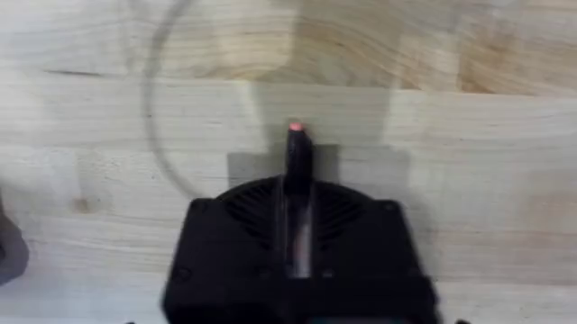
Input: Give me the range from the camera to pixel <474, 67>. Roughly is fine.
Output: Approximately 7 in
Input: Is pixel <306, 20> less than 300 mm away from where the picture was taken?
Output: Yes
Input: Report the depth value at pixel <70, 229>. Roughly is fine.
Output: Approximately 9 in
